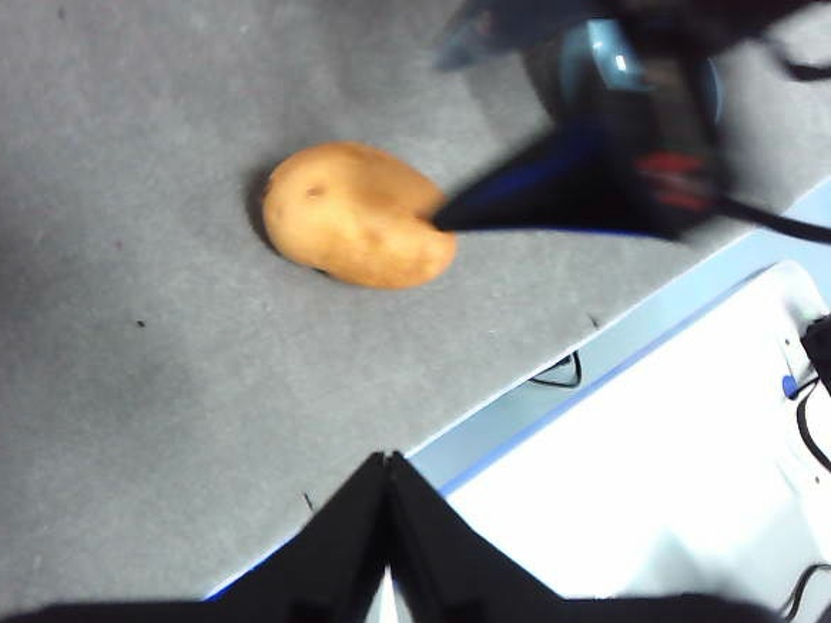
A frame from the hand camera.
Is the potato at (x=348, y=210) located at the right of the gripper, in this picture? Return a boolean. False
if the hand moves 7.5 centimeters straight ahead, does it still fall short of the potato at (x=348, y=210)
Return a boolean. True
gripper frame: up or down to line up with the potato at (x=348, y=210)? Up
